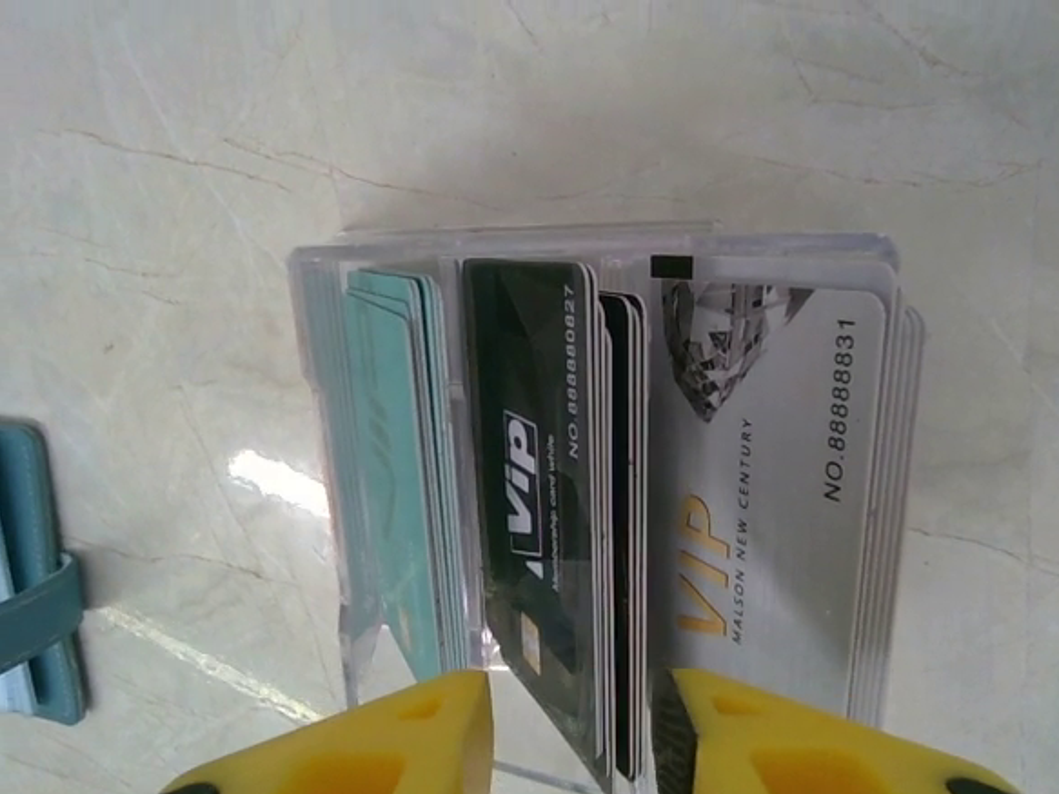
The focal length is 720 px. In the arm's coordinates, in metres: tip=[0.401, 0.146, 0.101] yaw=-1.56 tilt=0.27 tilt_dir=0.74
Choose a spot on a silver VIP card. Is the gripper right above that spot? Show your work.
Silver VIP card: pixel (774, 493)
Going straight down, the gripper lands at: (603, 613)
Gap right in the picture: about 0.026 m
Gap up in the picture: about 0.023 m
Picture right, in the arm's axes = (cos(yaw), sin(yaw)) = (cos(-1.56), sin(-1.56)) = (0.011, -1.000)
Picture up, in the arm's axes = (-sin(yaw), cos(yaw)) = (1.000, 0.011)
Move = gap right * picture right + gap up * picture up = 0.026 * (0.011, -1.000) + 0.023 * (1.000, 0.011) = (0.023, -0.026) m
Target = tip + move = (0.401, 0.146) + (0.023, -0.026) = (0.424, 0.120) m
Length of the move = sqrt(0.023^2 + (-0.026)^2) = 0.035 m
Lined up (within 0.02 m)? 0.035 >= 0.02, so no
